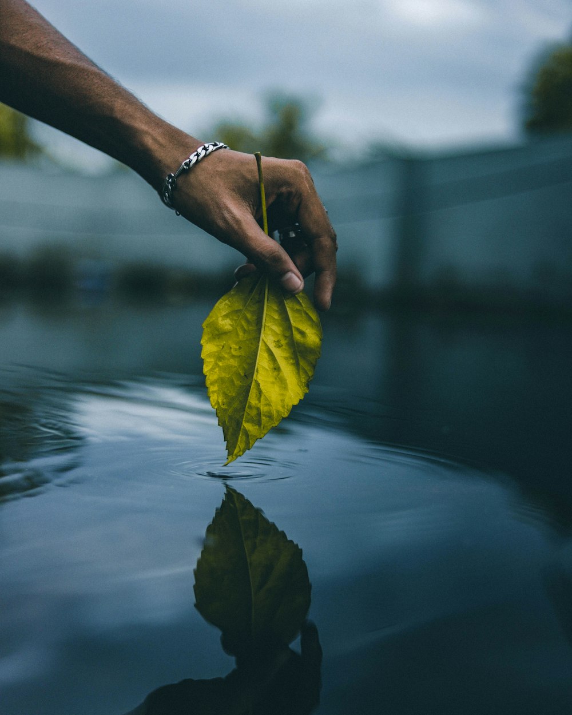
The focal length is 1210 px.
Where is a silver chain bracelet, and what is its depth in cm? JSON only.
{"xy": [186, 168], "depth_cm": 92.7}
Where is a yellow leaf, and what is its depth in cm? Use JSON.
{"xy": [258, 358], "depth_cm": 93.3}
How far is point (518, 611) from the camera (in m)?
0.733
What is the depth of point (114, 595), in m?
0.736
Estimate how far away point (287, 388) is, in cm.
93.3
